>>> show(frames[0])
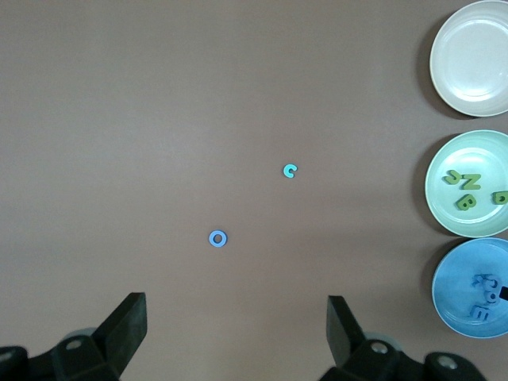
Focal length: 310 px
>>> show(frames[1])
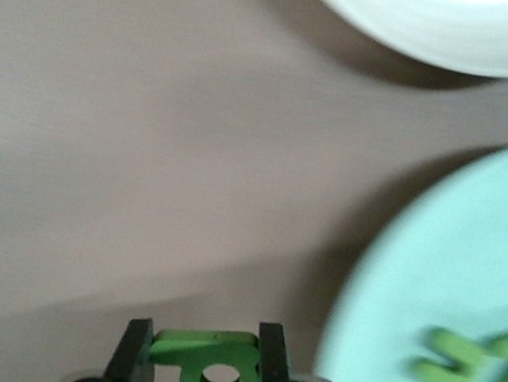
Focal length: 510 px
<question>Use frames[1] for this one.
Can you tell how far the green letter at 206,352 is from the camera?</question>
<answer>15.2 cm.</answer>
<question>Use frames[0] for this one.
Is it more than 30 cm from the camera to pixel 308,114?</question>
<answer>Yes.</answer>
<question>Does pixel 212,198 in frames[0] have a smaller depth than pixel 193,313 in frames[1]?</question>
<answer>No.</answer>
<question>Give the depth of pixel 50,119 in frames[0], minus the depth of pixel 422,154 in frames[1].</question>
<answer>37.7 cm.</answer>
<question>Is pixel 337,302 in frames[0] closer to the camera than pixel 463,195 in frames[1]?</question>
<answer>Yes.</answer>
